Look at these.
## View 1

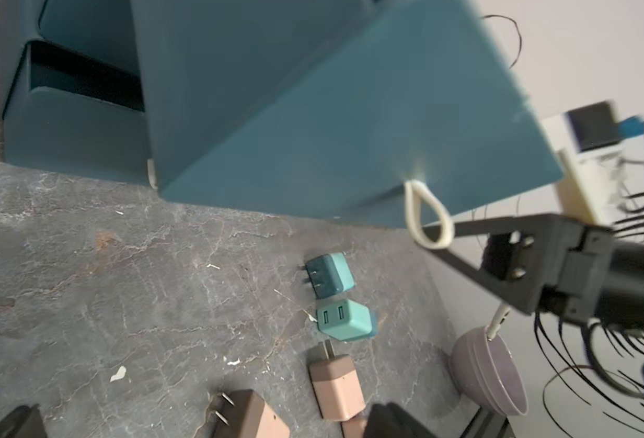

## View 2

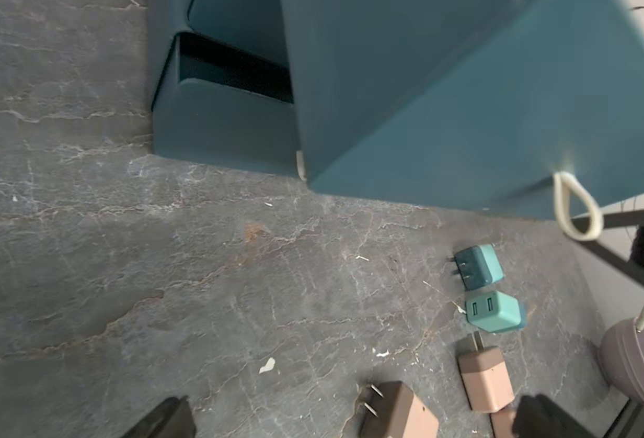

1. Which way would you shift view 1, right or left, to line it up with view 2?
Right
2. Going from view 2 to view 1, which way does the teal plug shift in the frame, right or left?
Left
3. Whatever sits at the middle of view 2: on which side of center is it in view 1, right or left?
Left
